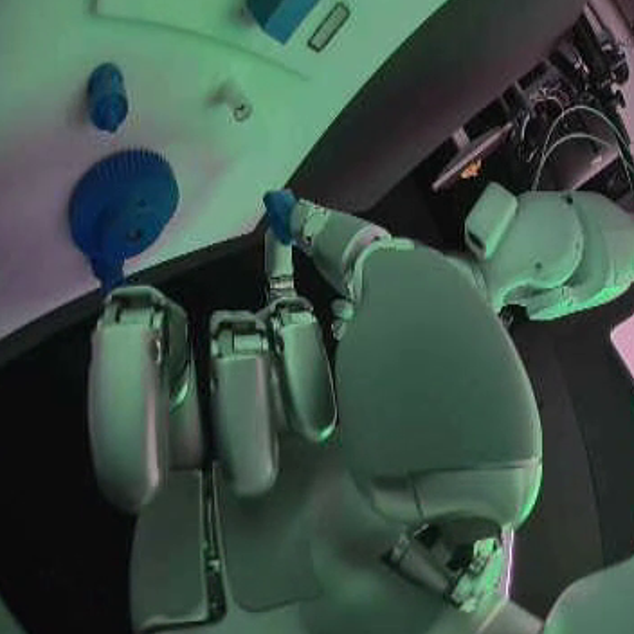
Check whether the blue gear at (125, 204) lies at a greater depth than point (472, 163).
no
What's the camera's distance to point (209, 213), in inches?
7.3 in
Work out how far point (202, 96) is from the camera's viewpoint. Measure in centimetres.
9.0 cm
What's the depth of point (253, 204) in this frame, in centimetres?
22.2 cm
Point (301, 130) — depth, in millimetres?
165 mm
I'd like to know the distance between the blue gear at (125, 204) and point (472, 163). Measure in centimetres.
190.5 cm
